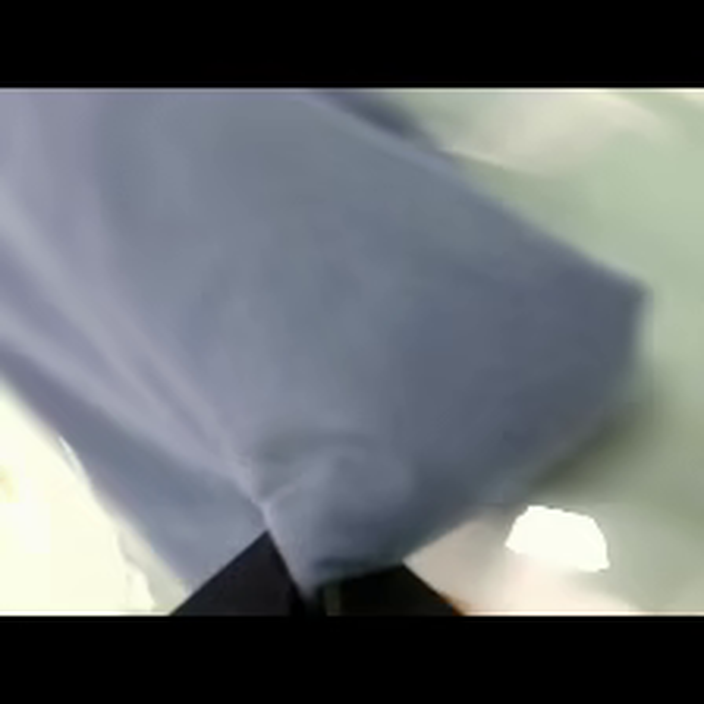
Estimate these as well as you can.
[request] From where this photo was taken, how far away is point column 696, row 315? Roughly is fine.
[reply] 114 mm
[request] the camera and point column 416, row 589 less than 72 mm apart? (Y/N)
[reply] N
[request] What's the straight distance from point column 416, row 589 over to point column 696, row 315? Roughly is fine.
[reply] 70 mm
